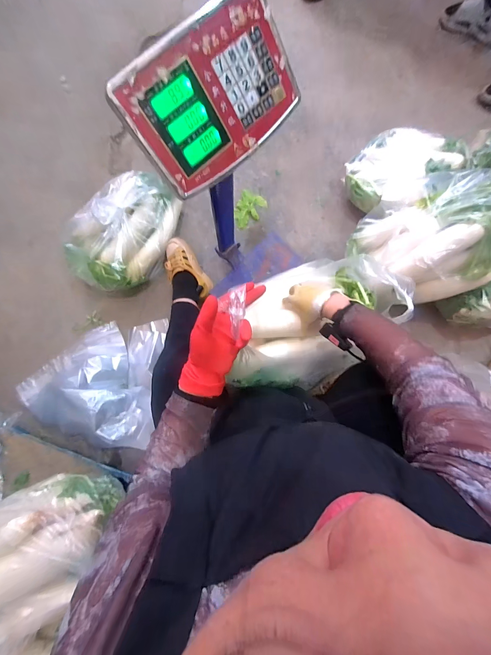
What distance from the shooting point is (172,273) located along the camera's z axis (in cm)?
86.7

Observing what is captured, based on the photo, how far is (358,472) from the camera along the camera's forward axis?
0.274 metres

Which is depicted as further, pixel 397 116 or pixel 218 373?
pixel 397 116

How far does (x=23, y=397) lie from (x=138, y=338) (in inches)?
15.34

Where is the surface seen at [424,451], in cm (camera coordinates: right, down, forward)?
(18.8, 13.0, 28.1)

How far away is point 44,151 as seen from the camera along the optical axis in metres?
1.011

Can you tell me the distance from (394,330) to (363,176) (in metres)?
0.650

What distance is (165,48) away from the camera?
0.311 m

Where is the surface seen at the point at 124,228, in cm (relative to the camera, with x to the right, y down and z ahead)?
(-38.4, -31.2, 84.9)

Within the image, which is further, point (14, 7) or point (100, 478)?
point (14, 7)

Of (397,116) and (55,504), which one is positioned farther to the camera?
(397,116)

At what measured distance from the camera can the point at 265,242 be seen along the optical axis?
2.966ft

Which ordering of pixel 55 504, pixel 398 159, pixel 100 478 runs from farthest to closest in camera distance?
pixel 398 159
pixel 100 478
pixel 55 504

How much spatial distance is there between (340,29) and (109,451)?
1.801 meters

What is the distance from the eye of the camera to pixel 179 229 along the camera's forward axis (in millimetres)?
979

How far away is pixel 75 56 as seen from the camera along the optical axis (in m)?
1.053

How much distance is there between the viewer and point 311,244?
0.963m

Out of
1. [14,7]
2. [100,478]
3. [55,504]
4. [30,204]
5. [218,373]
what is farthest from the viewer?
[14,7]

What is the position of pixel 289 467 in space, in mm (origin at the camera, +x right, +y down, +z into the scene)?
(47, 152, 290)

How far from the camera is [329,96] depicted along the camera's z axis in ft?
3.388

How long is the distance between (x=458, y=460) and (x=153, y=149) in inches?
18.56

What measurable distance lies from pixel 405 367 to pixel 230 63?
483 millimetres

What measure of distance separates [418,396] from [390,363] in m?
0.088
